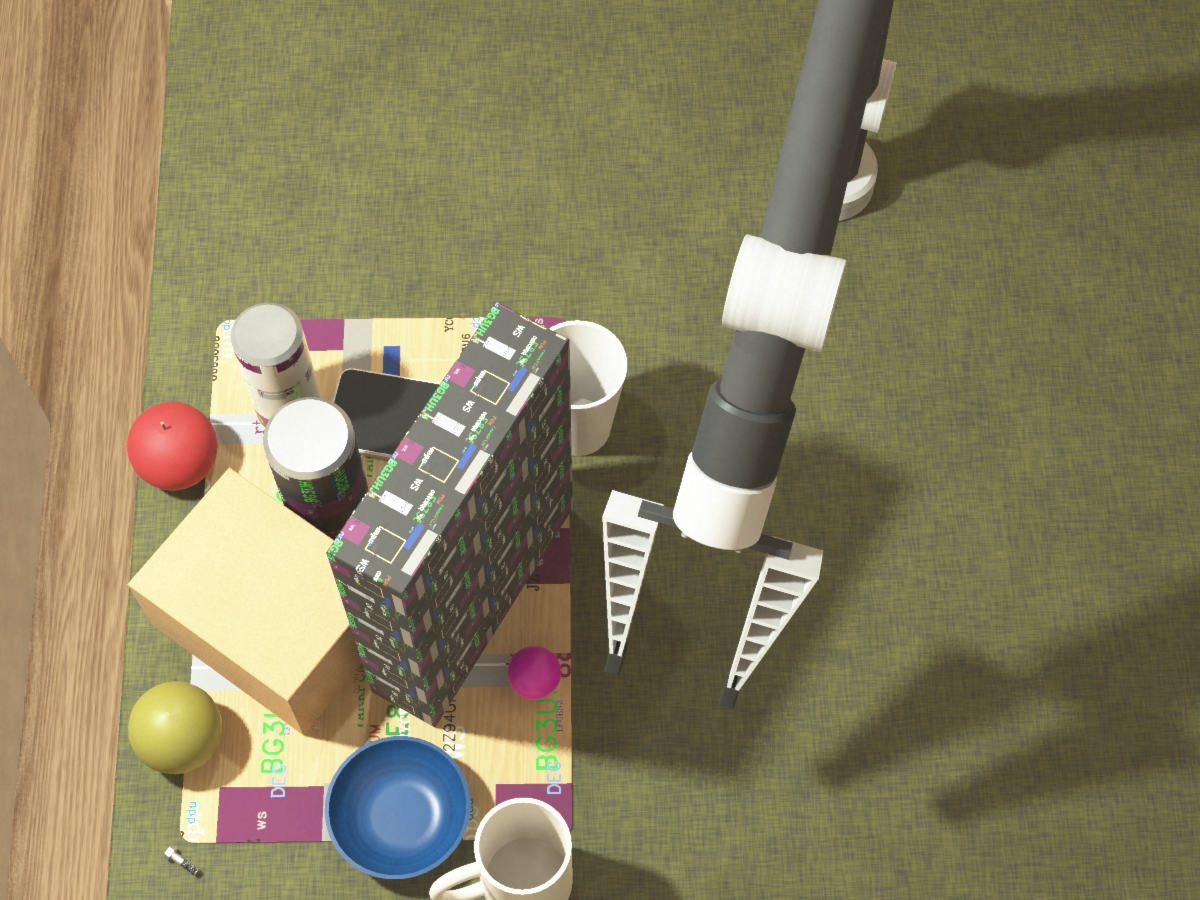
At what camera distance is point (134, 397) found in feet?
8.667

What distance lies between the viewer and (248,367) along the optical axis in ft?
4.854

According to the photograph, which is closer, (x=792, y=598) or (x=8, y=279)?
(x=792, y=598)

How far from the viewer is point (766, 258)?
115.9 cm

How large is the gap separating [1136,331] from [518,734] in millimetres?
601

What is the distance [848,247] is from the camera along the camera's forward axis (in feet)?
5.464

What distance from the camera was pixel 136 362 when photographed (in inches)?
104.83

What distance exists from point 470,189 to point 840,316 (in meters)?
0.327

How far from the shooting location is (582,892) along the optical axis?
1.446 m

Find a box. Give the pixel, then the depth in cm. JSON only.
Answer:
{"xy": [253, 600], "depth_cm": 144.0}

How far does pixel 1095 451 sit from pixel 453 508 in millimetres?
590

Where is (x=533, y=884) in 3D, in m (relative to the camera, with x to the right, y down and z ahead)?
(-0.048, 0.312, 1.442)

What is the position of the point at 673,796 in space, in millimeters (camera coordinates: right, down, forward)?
(54, 254, 1475)

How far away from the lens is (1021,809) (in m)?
1.472

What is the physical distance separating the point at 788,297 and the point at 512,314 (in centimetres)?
22.8

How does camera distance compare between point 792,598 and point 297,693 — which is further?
point 297,693

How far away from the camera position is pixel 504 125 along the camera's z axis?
5.619 ft

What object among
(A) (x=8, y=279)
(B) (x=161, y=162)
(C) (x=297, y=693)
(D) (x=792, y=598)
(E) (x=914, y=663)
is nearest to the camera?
(D) (x=792, y=598)
